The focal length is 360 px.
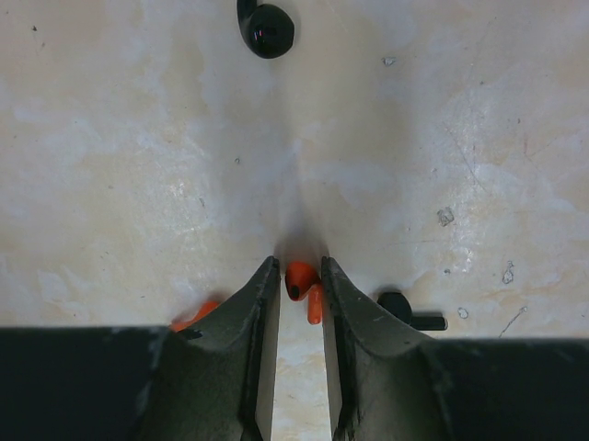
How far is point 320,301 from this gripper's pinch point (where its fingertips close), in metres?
0.02

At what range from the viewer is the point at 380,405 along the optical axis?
0.05m

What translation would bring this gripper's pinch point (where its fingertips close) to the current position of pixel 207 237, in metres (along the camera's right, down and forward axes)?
(-0.039, -0.012, 0.001)

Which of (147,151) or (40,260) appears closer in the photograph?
(147,151)

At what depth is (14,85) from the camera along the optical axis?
0.13 meters

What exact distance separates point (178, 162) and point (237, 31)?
52mm

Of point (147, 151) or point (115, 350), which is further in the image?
point (147, 151)

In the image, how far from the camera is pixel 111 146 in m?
0.14

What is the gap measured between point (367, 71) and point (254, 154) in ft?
0.16

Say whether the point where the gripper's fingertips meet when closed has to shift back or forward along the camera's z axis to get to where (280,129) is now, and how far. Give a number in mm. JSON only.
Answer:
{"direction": "back", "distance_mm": 18}

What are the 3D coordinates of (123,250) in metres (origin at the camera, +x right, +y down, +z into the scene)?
(-0.076, 0.013, 0.155)

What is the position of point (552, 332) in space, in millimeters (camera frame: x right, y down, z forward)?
(111, 49, 155)

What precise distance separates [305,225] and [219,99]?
0.188 ft

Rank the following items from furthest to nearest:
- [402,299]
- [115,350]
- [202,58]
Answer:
[402,299]
[202,58]
[115,350]

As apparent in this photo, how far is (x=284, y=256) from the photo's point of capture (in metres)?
0.15

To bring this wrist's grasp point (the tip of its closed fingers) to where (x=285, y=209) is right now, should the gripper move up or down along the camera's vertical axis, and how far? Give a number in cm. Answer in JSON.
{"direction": "up", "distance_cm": 2.4}

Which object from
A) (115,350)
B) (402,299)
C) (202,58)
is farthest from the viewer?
(402,299)

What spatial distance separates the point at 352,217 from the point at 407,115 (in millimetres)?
43

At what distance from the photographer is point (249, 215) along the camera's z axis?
0.475 feet

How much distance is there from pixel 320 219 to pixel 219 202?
41mm

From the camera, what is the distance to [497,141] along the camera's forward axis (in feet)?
0.42

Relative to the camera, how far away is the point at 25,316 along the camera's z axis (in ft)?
0.57

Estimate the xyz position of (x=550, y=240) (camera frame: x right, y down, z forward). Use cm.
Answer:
(9.9, 0.8, 14.0)

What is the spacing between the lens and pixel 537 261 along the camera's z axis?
5.64 inches

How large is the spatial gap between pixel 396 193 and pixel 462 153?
0.089 feet

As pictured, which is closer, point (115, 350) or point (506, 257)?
point (115, 350)

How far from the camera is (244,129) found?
132mm
